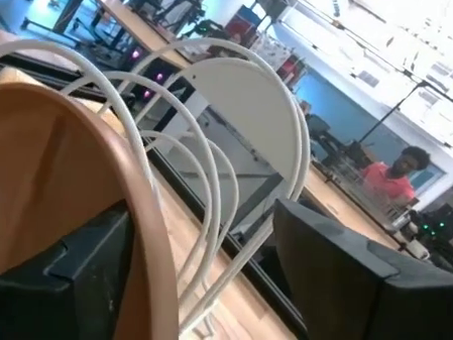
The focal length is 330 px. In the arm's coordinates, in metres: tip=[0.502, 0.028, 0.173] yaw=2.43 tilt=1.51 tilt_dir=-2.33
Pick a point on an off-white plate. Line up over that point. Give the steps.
Off-white plate: at (249, 108)
Spot straight below the gripper: below the image
Offset right in the image ≈ 0.056 m
Offset up in the image ≈ 0.206 m
Image right, in the arm's axes = (cos(yaw), sin(yaw)) = (cos(2.43), sin(2.43)) = (-0.757, 0.653)
Image up, in the arm's axes = (-sin(yaw), cos(yaw)) = (-0.653, -0.757)
Move = offset right × image right + offset up × image up = 0.056 × (-0.757, 0.653) + 0.206 × (-0.653, -0.757) = (-0.177, -0.119) m
Goal = tip + move = (0.502, 0.028) + (-0.177, -0.119) = (0.325, -0.091) m
Length of the move = √((-0.177)² + (-0.119)²) = 0.213 m
Lined up to begin with (within 0.02 m)? 0.213 ≥ 0.02, so no
